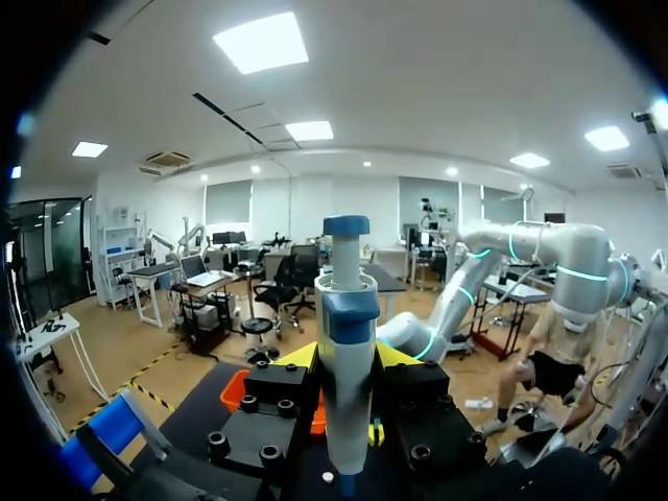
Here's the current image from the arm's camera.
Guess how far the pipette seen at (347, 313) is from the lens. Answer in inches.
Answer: 4
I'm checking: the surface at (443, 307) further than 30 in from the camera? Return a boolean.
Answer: False
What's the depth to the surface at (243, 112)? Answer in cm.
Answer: 193
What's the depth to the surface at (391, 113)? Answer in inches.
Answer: 84
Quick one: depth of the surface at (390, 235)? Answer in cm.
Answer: 517
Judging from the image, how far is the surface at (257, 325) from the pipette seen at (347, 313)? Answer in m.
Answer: 2.10
